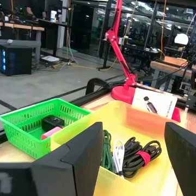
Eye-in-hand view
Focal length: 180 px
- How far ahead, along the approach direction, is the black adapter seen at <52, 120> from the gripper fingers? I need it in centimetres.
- 25.4 centimetres
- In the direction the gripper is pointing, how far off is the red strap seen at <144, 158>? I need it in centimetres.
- 18.5 centimetres
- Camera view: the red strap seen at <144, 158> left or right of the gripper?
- Right
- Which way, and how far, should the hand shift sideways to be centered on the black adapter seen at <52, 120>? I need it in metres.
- Left 0.156 metres
